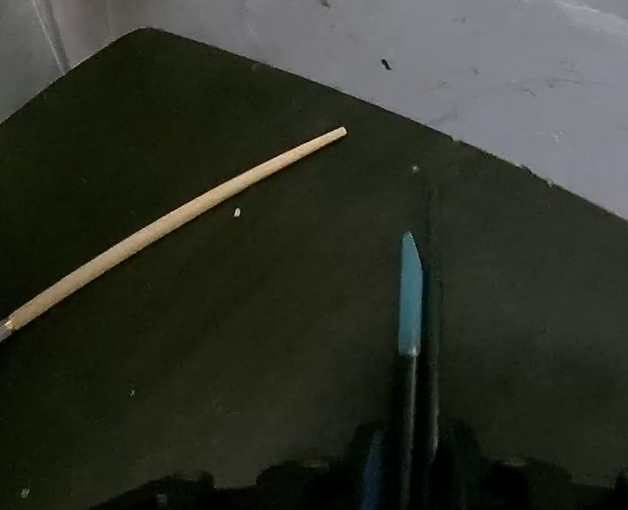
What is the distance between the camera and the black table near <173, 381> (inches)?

7.6

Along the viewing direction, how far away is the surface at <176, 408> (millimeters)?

187

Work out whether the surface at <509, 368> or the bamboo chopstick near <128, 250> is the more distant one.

bamboo chopstick near <128, 250>

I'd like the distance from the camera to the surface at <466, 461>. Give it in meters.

0.092

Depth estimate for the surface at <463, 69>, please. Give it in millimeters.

219

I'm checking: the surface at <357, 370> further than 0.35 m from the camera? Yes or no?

No

